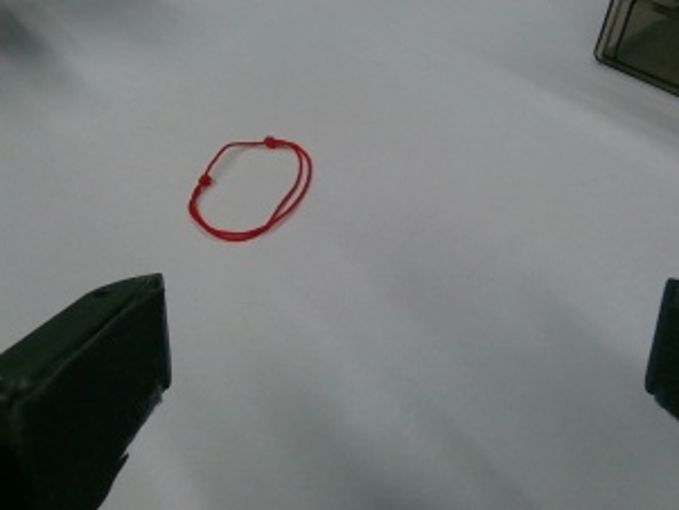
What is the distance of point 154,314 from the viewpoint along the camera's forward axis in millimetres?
81

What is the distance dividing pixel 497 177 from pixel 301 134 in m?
0.091

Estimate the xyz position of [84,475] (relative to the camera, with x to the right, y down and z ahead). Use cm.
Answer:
(-3.3, 2.8, 6.4)

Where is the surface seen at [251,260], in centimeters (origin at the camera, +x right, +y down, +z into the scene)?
(-3.3, 0.2, 18.7)

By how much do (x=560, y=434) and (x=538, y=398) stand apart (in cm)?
1.1

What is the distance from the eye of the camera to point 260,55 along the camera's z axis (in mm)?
278

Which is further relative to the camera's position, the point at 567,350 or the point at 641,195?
the point at 641,195

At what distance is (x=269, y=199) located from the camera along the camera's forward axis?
0.205 meters

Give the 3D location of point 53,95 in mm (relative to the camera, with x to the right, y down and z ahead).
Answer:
(-159, -89, 277)

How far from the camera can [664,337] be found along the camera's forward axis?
0.081 m

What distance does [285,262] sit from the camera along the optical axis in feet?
0.603

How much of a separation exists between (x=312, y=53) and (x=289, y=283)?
15.5 cm

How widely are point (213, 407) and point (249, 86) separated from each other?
0.172 meters

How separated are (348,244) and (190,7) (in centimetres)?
23.6

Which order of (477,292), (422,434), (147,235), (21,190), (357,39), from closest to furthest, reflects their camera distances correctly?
(422,434)
(477,292)
(147,235)
(21,190)
(357,39)

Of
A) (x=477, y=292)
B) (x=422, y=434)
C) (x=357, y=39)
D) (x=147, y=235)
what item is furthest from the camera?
(x=357, y=39)

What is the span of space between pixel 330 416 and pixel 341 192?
0.304 ft

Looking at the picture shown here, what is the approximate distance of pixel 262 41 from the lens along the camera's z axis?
0.287m

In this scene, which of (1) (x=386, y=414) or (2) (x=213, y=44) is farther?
(2) (x=213, y=44)

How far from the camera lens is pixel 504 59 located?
24.8 centimetres

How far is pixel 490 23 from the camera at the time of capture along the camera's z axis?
0.887 ft

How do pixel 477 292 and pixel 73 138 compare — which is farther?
pixel 73 138

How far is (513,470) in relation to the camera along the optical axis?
130mm
